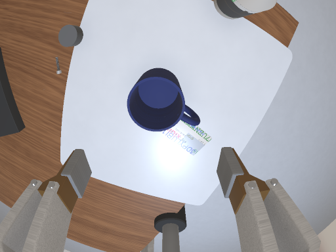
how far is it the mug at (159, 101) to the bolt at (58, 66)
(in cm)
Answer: 19.0cm.
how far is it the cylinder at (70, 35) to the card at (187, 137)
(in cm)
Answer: 26.5cm.
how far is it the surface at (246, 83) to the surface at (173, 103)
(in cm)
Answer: 13.2cm.
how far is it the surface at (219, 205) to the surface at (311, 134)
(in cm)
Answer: 104.7cm.
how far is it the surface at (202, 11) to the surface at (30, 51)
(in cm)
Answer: 31.2cm.
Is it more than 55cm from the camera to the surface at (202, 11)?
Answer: No.
